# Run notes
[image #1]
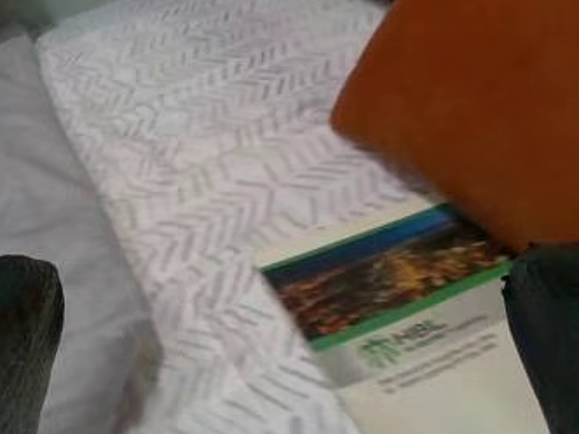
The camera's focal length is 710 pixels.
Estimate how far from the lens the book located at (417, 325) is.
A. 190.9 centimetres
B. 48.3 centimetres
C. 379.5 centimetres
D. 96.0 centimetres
B.
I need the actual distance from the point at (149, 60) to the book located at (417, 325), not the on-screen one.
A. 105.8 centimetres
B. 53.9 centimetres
B.
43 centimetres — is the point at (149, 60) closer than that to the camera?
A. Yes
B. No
B.
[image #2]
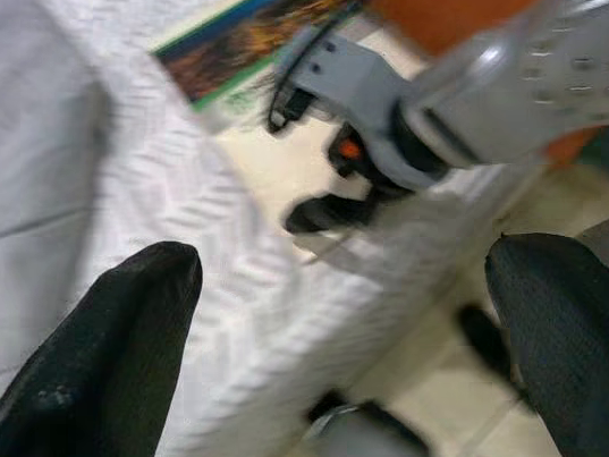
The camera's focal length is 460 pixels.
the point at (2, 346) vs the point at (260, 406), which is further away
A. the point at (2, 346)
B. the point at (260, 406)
B.
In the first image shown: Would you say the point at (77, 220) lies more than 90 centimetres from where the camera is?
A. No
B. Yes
A.
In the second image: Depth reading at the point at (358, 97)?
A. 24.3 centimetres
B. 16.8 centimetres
A.
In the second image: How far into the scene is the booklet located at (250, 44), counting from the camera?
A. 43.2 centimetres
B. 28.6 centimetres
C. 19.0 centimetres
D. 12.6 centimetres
A.
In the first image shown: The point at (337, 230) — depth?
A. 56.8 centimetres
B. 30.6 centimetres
A.
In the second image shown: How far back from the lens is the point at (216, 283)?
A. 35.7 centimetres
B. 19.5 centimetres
A.
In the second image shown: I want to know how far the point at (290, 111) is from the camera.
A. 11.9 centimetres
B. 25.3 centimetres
B.
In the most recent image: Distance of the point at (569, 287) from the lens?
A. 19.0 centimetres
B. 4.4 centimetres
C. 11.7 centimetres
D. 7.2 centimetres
D.
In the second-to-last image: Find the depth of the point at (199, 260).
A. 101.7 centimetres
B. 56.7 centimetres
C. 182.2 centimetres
B.
